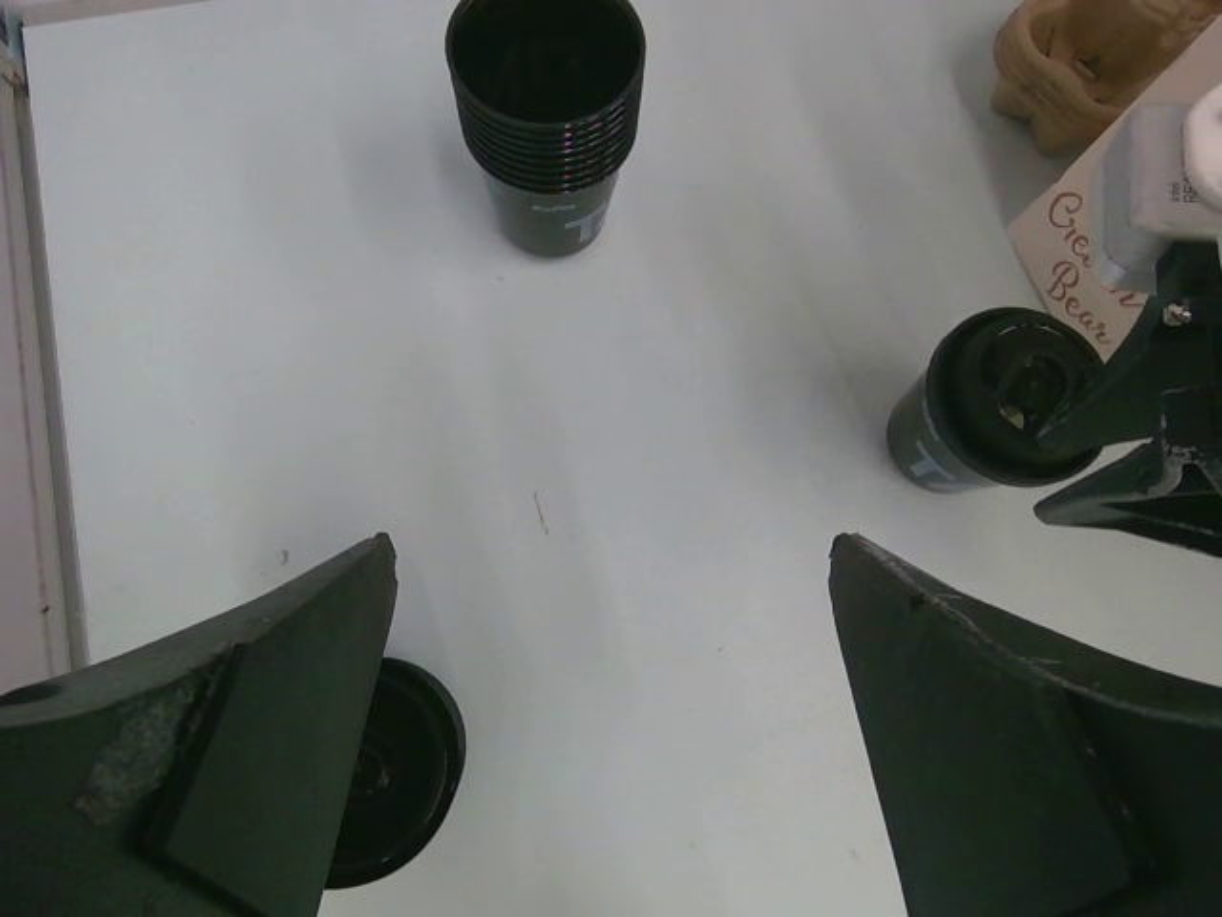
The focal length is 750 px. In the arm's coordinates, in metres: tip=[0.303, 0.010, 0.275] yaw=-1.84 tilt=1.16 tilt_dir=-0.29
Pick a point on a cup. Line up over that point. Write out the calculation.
Cup: pixel (545, 71)
Going straight down, the gripper lands at: (590, 633)
Offset right in the image ≈ -0.026 m
Offset up in the image ≈ 0.268 m
Image right, in the arm's axes = (cos(yaw), sin(yaw)) = (cos(-1.84), sin(-1.84)) = (-0.266, -0.964)
Image up, in the arm's axes = (-sin(yaw), cos(yaw)) = (0.964, -0.266)
Move = offset right × image right + offset up × image up = -0.026 × (-0.266, -0.964) + 0.268 × (0.964, -0.266) = (0.265, -0.046) m
New position = tip + move = (0.303, 0.010) + (0.265, -0.046) = (0.568, -0.036) m
Length of the move = √(0.265² + (-0.046)²) = 0.269 m
Lined up before the move (within 0.02 m)? 0.269 ≥ 0.02, so no
